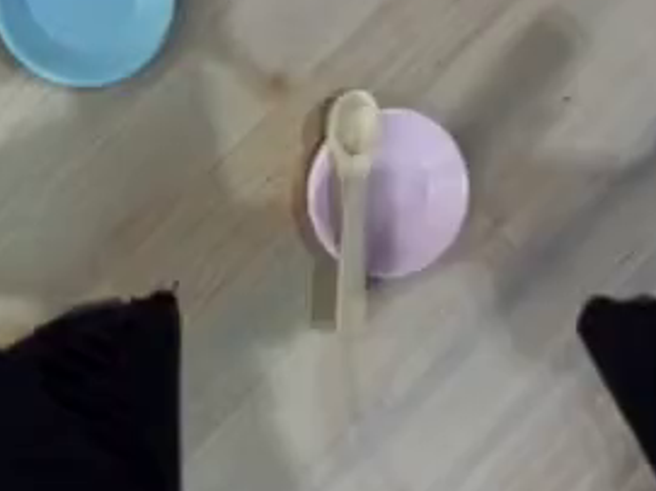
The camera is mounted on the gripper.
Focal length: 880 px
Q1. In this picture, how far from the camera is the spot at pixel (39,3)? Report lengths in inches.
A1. about 14.5 inches

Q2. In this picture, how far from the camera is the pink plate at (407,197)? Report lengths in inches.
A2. about 17.0 inches

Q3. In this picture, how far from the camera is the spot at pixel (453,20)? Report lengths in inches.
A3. about 17.2 inches

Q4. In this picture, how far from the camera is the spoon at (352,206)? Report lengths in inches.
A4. about 16.5 inches

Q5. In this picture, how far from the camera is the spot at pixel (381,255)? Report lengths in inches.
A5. about 16.9 inches

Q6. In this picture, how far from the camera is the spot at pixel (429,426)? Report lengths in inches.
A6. about 18.0 inches

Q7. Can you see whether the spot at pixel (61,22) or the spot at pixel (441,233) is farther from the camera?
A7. the spot at pixel (441,233)

